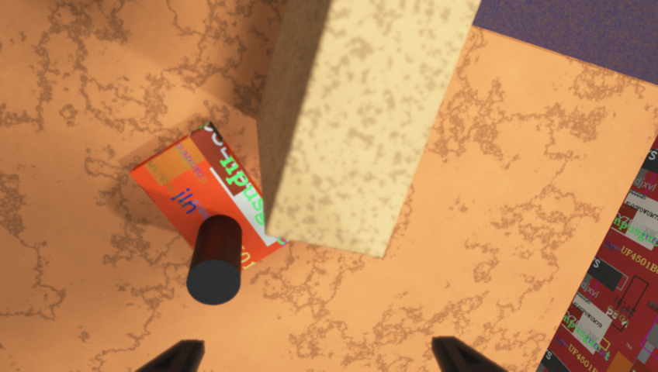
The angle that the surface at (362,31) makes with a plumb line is 90°.
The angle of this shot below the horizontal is 67°.
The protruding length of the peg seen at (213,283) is 6.3 centimeters.
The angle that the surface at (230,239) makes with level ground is 90°.
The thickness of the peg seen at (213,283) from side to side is 3.1 centimeters.
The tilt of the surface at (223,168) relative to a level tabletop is 0°.
